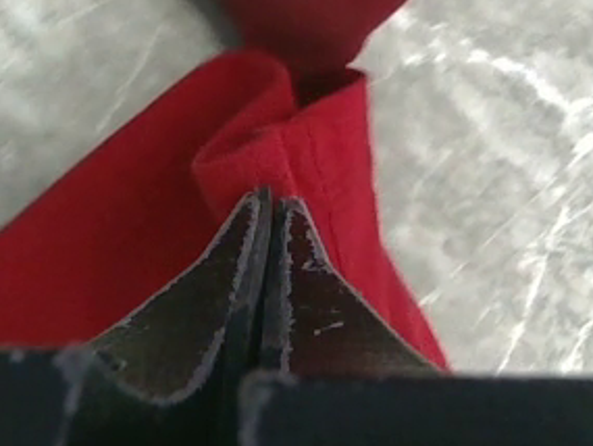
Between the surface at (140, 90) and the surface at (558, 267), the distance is 7.0in.
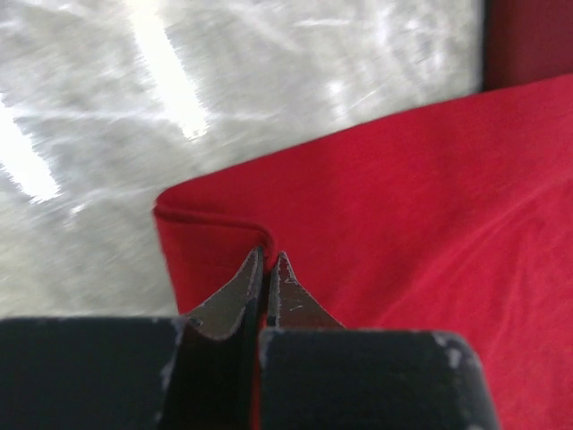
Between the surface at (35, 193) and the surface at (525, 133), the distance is 11.1in.
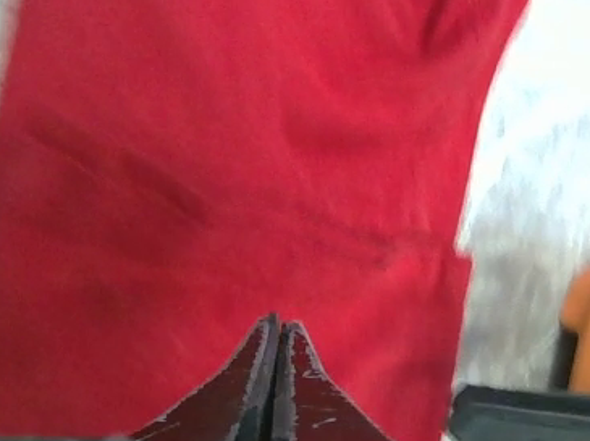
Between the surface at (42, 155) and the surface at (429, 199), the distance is 8.6in.
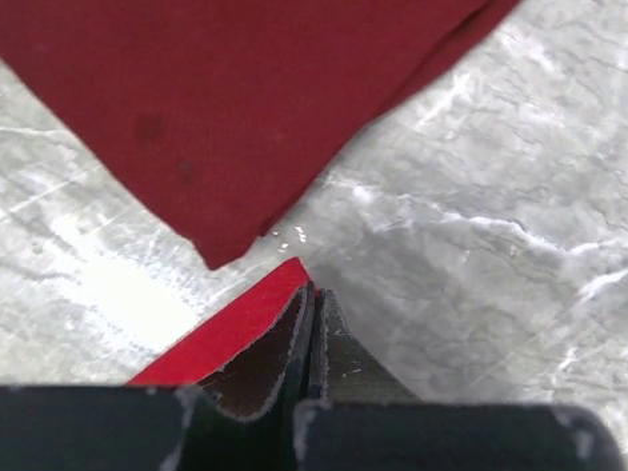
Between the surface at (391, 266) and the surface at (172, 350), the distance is 3.6in.
